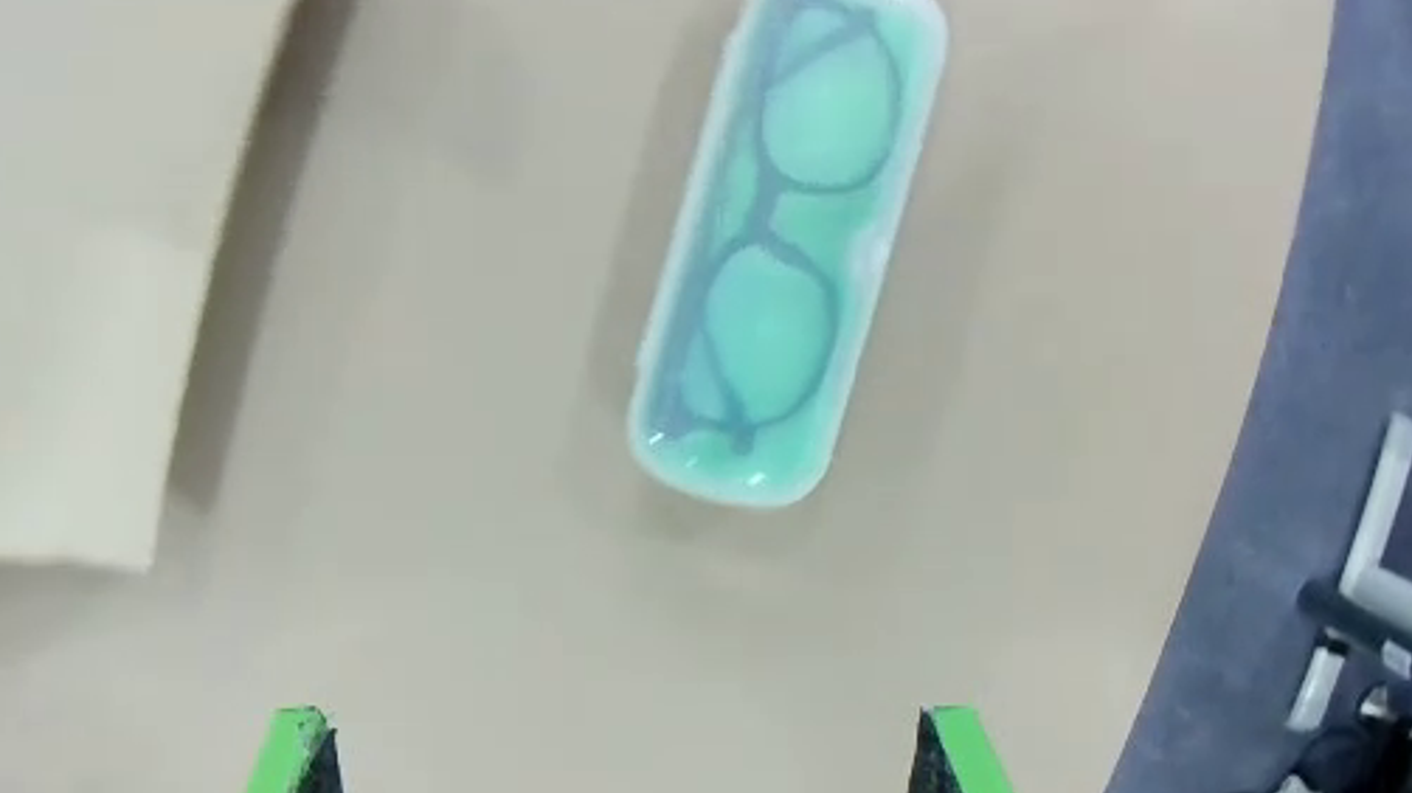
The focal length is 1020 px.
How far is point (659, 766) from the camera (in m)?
0.34
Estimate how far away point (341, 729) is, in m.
0.33
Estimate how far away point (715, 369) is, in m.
0.29
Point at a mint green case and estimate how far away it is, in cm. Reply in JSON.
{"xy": [839, 46], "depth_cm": 27.4}
